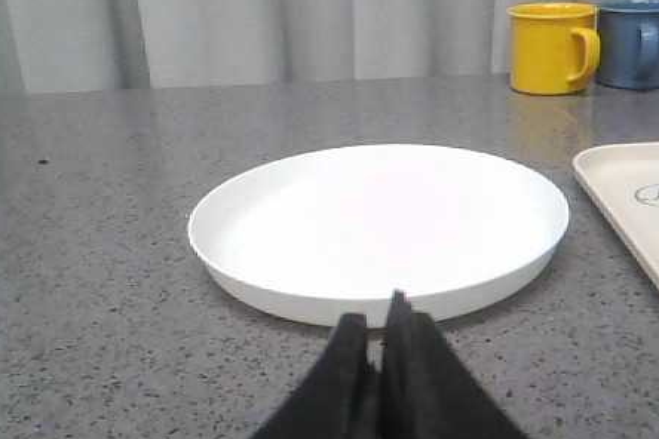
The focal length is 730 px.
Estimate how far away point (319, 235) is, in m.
0.38
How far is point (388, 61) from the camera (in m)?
0.71
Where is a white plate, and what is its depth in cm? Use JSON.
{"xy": [316, 235], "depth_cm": 37.8}
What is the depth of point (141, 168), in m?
0.49
